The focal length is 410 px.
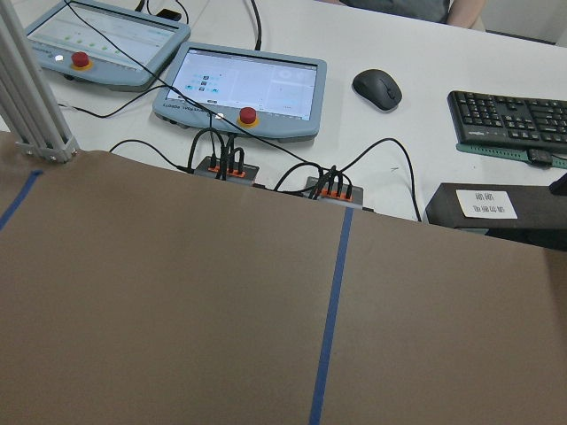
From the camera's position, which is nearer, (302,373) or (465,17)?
(302,373)

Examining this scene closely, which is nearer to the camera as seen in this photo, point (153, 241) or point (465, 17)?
point (153, 241)

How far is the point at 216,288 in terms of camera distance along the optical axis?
0.46 m

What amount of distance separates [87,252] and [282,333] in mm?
240

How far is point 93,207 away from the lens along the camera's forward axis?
503mm

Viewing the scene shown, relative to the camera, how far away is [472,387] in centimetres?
41.5

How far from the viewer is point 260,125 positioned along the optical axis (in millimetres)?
711

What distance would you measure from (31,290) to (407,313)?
40.9 centimetres

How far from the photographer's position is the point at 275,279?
18.37 inches

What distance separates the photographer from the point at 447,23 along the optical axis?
4.117 feet

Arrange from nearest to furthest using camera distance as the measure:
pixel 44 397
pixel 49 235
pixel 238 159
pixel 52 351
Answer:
pixel 44 397
pixel 52 351
pixel 49 235
pixel 238 159

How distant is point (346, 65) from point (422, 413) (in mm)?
700

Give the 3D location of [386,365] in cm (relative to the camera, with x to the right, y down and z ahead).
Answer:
(10.5, 15.9, 42.1)

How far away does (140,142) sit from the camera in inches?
25.53

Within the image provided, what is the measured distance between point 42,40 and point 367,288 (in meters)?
0.79

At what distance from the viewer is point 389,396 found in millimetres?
404

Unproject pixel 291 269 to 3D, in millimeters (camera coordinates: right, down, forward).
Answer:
(7, 68, 475)

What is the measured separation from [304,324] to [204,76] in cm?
54.0

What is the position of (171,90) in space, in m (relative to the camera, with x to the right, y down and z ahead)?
(-0.206, -0.220, 0.747)

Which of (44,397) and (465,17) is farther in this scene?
(465,17)

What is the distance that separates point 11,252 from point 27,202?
0.231 feet

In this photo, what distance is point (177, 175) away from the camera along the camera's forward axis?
54.1 cm

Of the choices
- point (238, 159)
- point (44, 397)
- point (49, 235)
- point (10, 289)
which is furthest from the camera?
point (238, 159)
